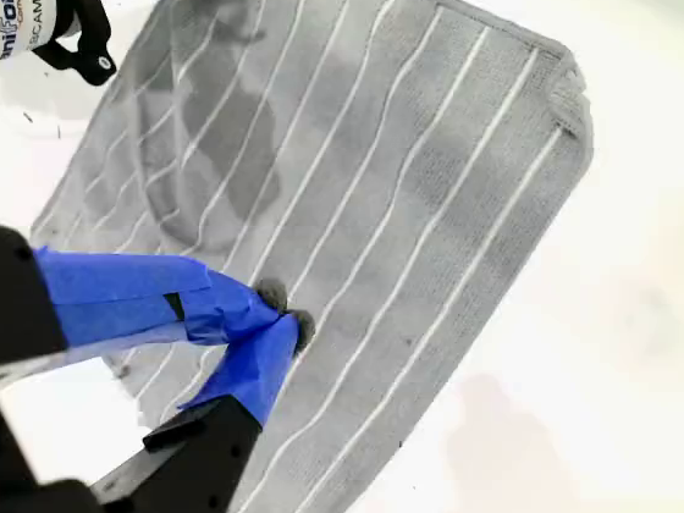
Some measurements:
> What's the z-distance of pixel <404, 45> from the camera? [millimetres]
224 millimetres
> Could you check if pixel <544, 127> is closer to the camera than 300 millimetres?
yep
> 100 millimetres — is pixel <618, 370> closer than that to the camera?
nope
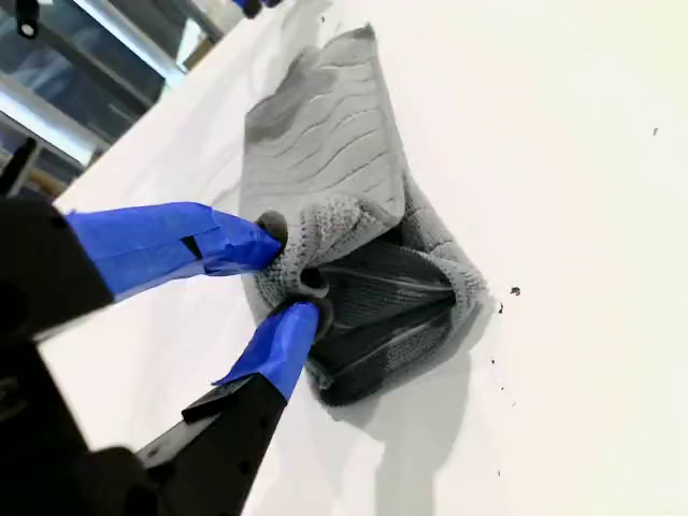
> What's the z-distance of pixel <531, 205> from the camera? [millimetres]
198 millimetres
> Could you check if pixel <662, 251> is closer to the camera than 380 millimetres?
yep
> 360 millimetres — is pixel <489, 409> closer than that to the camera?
yep
